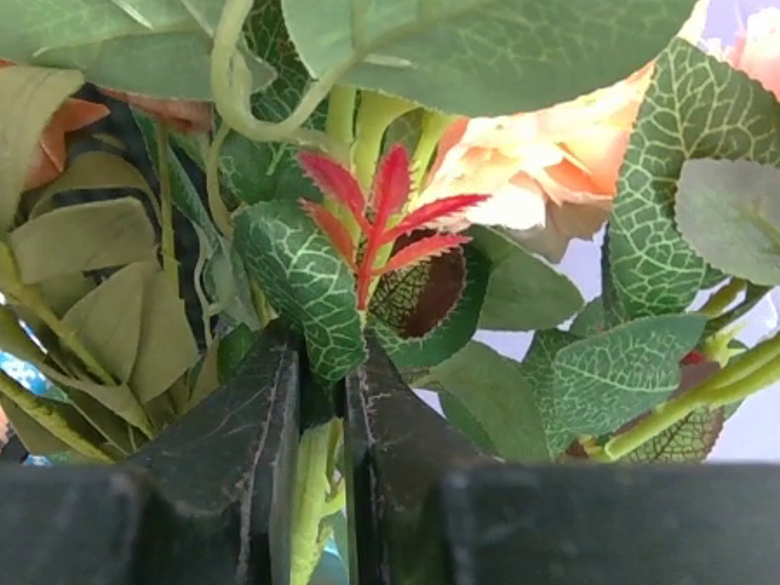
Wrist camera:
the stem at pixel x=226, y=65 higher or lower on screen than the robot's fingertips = Higher
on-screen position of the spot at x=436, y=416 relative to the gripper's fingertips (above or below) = Below
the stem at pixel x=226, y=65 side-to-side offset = Left: 14 mm
